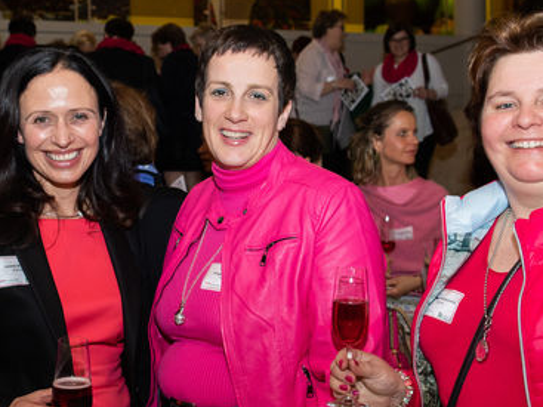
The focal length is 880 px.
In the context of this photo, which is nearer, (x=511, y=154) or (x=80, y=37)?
(x=511, y=154)

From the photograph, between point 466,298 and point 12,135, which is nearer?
point 466,298

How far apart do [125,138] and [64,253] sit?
40cm

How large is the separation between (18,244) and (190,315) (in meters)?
0.45

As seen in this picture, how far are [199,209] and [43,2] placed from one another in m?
10.1

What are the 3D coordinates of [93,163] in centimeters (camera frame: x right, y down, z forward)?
(-48, -11, 233)

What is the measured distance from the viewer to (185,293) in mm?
2073

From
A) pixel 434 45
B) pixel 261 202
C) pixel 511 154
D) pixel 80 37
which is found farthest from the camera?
pixel 434 45

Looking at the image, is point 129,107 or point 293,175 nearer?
point 293,175

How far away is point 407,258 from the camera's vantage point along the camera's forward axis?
4.47 m

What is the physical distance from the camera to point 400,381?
1864mm

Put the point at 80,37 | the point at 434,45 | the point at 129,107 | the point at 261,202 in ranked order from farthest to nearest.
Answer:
the point at 434,45
the point at 80,37
the point at 129,107
the point at 261,202

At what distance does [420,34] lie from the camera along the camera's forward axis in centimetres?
1380

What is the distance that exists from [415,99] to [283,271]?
245 inches

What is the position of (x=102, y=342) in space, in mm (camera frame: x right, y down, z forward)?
(-418, 345, 2139)

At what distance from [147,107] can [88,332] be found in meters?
2.48

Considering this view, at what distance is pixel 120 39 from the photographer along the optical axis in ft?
24.3

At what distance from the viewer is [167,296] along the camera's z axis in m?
2.13

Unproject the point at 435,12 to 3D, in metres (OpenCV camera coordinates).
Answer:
(2.50, -2.92, 13.87)

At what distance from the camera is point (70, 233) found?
2.23 metres

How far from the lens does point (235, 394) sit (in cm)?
193

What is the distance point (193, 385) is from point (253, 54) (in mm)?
795

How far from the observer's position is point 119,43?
7309 millimetres
